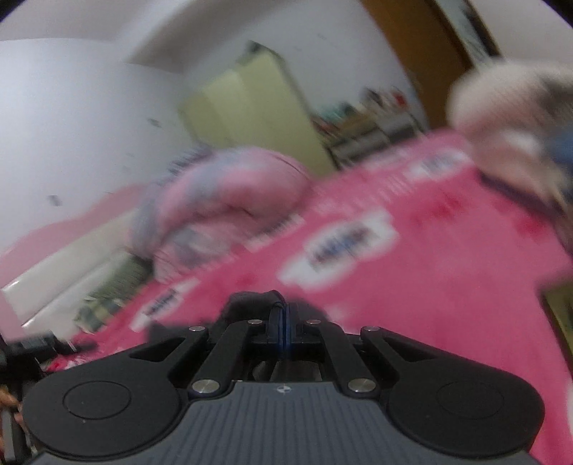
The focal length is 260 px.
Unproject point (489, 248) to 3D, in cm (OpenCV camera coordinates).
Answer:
(25.6, 0.5, 26.7)

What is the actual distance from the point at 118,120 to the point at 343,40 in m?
2.074

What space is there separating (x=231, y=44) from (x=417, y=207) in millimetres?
2812

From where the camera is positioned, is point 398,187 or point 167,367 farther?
point 398,187

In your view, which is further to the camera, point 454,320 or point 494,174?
point 494,174

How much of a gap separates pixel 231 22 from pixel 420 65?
1990 millimetres

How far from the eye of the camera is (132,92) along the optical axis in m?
1.771

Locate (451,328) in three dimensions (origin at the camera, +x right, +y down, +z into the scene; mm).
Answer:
(152, 76, 204)

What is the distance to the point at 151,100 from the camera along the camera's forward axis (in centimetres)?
194.7

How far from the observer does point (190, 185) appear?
892 mm

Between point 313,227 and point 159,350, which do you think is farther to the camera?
point 313,227

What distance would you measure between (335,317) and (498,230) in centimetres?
25.7

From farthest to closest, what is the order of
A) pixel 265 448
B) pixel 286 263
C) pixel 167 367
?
pixel 286 263 > pixel 167 367 > pixel 265 448

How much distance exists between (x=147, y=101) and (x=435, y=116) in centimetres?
247.9

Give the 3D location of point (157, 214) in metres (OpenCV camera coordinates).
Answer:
(-0.499, -0.117, 0.956)

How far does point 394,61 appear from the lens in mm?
1852

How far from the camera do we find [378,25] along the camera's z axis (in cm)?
163.0

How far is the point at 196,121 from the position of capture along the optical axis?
223.4 centimetres

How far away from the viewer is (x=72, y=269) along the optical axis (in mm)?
1001

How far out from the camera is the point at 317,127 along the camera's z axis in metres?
2.143

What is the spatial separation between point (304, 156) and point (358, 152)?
45.0 centimetres

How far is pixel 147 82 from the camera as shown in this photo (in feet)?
6.418

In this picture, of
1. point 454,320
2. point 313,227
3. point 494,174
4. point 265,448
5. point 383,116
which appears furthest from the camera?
point 383,116
